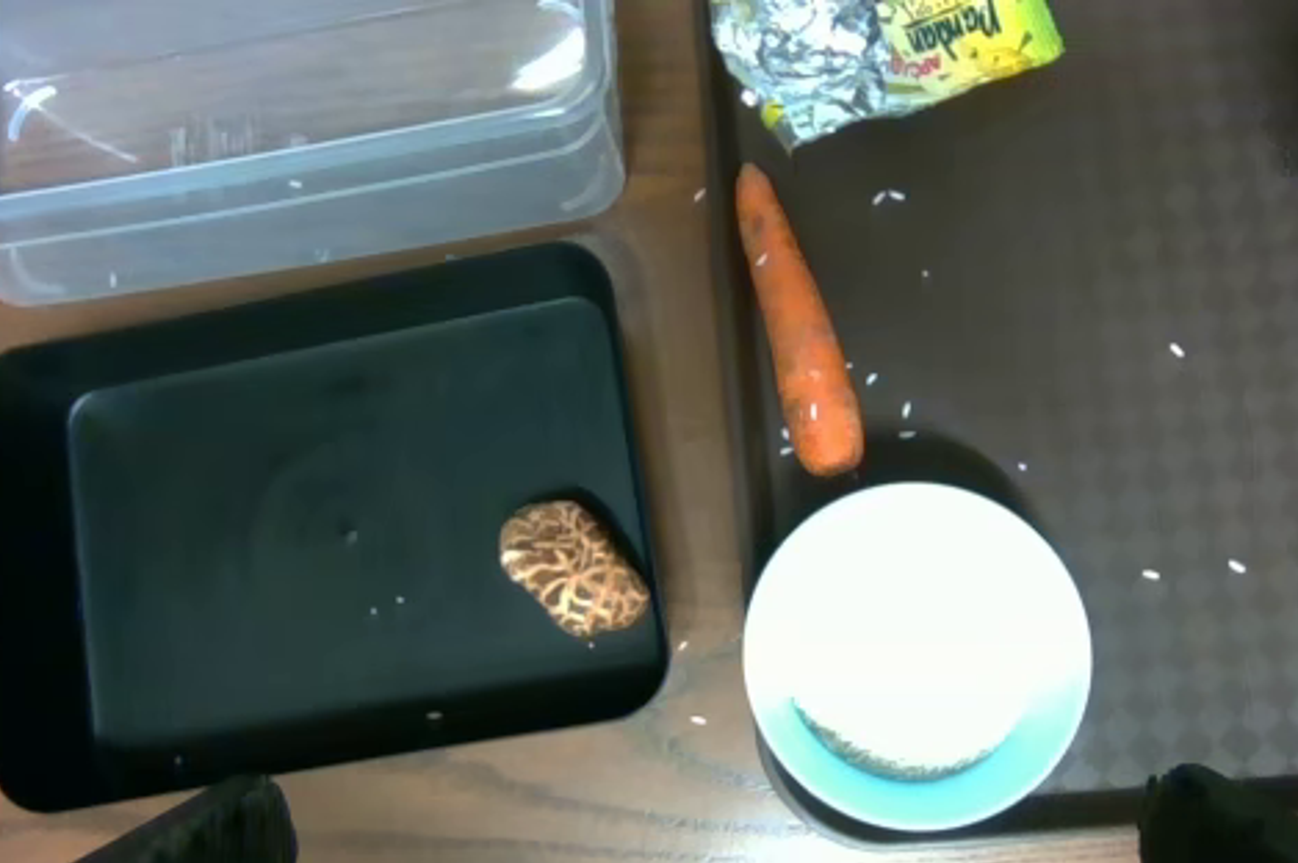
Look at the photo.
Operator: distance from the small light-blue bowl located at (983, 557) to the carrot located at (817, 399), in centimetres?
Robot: 8.5 cm.
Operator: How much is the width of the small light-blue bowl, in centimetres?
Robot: 12.0 cm.
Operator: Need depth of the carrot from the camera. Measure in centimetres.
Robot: 34.5 cm.
